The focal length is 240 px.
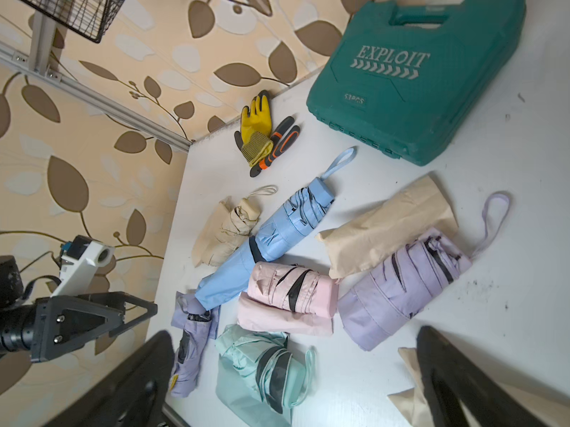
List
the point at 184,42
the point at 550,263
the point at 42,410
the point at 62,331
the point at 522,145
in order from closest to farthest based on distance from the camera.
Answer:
the point at 550,263, the point at 522,145, the point at 62,331, the point at 184,42, the point at 42,410

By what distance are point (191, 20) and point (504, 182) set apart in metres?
0.585

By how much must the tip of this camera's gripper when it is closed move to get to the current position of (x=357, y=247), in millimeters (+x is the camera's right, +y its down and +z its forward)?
(93, -8, 215)

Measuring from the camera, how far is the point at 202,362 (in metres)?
0.534

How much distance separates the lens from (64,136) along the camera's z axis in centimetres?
68.8

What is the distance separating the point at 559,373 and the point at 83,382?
0.996 m

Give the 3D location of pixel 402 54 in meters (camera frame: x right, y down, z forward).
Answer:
(0.157, -0.198, 0.313)

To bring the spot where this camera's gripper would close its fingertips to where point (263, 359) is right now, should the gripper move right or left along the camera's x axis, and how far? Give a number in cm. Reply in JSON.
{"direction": "left", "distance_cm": 3.4}

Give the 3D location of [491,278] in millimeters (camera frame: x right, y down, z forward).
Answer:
(216, 63, 248)

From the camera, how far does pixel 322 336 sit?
0.357m

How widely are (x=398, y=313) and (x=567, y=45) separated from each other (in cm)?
32.8

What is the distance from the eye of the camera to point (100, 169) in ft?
2.447

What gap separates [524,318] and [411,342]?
0.356 feet

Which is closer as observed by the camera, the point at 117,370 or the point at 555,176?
the point at 117,370

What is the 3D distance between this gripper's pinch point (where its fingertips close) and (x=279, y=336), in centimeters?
33.9

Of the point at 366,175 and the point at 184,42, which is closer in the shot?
the point at 366,175

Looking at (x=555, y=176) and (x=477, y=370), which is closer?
(x=477, y=370)

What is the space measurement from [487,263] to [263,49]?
532 millimetres

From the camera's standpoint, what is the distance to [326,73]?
40.1cm

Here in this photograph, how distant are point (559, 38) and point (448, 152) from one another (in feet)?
0.494

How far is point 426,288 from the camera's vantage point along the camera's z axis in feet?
0.837

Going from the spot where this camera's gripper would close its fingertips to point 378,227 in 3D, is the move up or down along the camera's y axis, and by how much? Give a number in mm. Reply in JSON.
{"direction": "up", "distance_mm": 33}

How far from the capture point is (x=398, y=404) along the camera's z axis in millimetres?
239

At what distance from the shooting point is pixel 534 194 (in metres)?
0.240

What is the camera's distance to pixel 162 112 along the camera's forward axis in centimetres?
76.9

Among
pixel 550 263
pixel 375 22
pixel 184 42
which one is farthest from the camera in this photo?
pixel 184 42

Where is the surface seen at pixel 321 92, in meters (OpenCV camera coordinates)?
(0.063, -0.191, 0.401)
